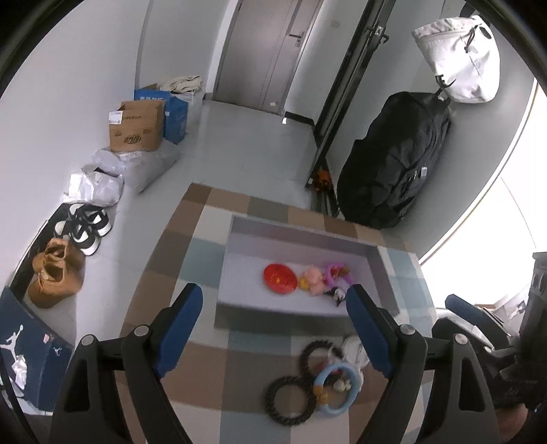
Facing the lens head-on, would the white round lid be off to your right or left? -> left
Would someone who claims the cardboard box seen at (137, 126) lies left of the image centre be mistaken? -> no
